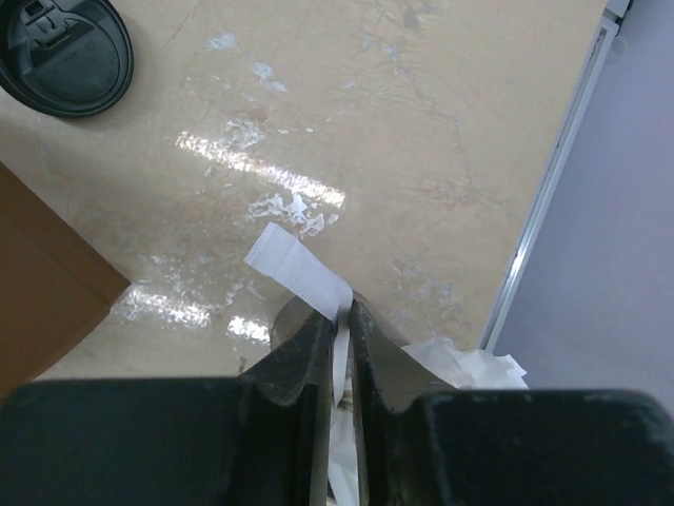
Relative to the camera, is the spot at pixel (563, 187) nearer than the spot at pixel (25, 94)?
nope
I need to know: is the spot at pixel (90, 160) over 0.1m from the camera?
yep
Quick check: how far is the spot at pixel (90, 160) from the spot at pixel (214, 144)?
approx. 0.095m
